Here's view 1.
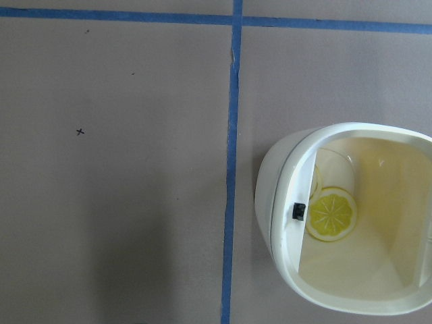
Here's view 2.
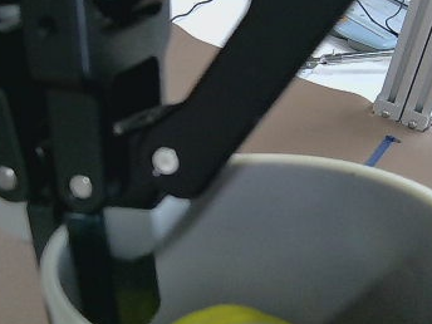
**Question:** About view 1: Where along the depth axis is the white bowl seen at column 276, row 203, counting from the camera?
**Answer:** 0.219 metres.

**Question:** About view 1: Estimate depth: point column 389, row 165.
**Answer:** 0.298 metres.

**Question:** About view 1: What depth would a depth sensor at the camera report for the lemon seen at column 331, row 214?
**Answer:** 0.347 metres.

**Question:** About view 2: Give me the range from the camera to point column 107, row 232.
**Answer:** 0.136 metres.

